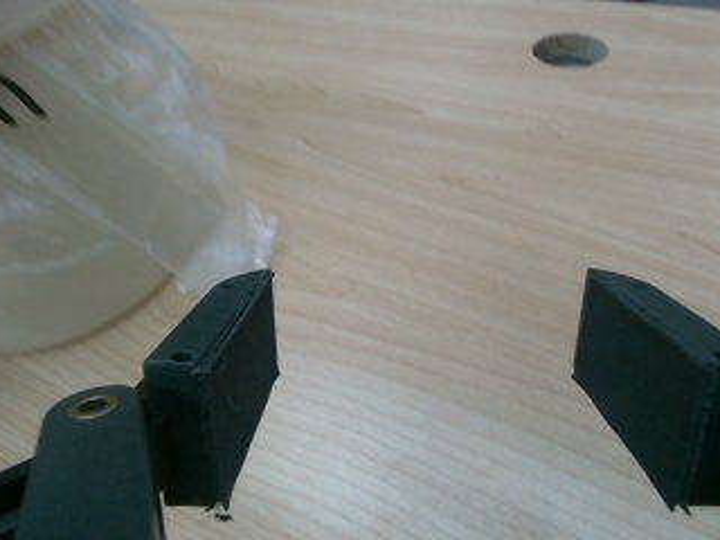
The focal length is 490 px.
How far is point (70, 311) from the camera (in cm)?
20.0
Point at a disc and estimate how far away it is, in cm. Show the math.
Pixel: (568, 48)
Edges: (532, 49), (606, 49)
Apparent size = 606 - 532 = 74 px
True size ≈ 4.8 cm
Depth = focal length · true size / apparent size = 490 · 4.8 / 74 = 31.8 cm
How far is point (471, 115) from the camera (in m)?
0.29
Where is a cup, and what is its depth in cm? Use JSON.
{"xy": [34, 212], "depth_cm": 16.3}
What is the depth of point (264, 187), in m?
0.27
